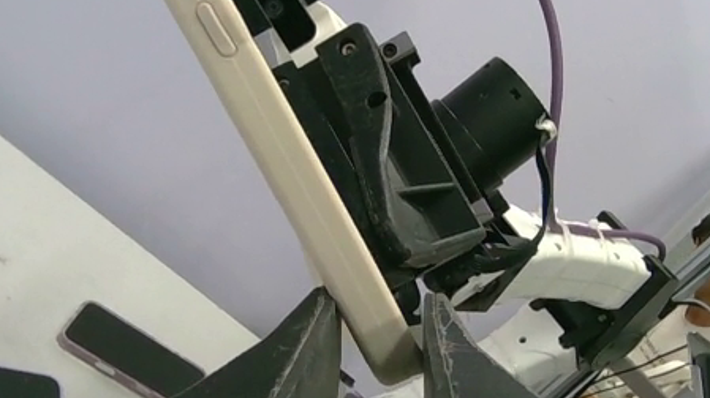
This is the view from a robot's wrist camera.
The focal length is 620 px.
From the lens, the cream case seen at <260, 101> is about 12.6 cm away.
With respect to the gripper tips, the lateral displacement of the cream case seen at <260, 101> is 2.4 cm to the left.
